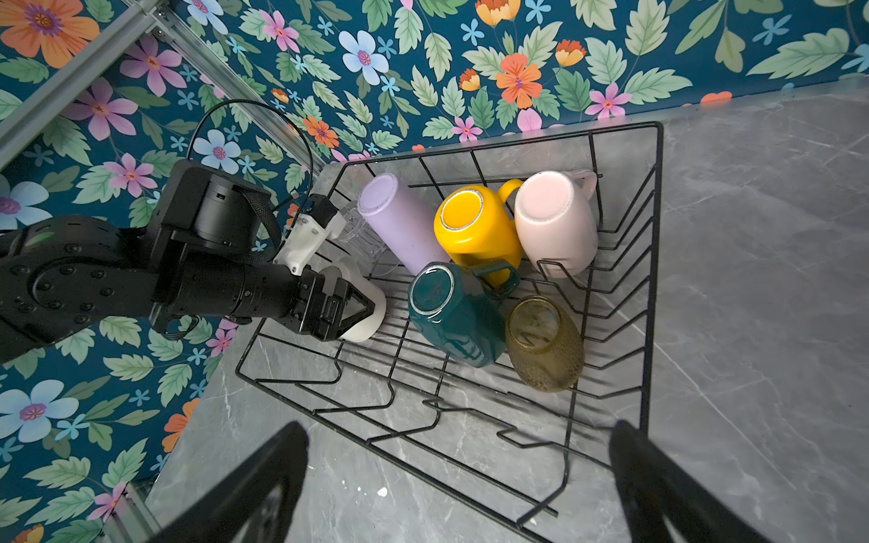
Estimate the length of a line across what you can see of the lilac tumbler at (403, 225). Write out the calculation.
Real size ≈ 6.8 cm
Edge pixels: (384, 242), (427, 206)
Size in the image = √((427 - 384)² + (242 - 206)²) = 56 px
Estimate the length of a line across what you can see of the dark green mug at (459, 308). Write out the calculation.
Real size ≈ 8.2 cm
Edge pixels: (449, 355), (468, 267)
Size in the image = √((468 - 449)² + (355 - 267)²) = 90 px
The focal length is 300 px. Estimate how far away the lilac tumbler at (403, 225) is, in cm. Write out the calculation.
Depth = focal length · real size / size in the image = 300 · 6.8 / 56 = 36.4 cm
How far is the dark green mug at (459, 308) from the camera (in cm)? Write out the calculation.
Depth = focal length · real size / size in the image = 300 · 8.2 / 90 = 27.3 cm
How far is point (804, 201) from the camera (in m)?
0.302
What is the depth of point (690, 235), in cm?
33.6
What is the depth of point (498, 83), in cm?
49.1
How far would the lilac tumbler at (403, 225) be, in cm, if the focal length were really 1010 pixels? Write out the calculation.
Depth = focal length · real size / size in the image = 1010 · 6.8 / 56 = 122.6 cm
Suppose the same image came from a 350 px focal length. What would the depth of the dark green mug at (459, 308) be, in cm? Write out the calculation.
Depth = focal length · real size / size in the image = 350 · 8.2 / 90 = 31.9 cm
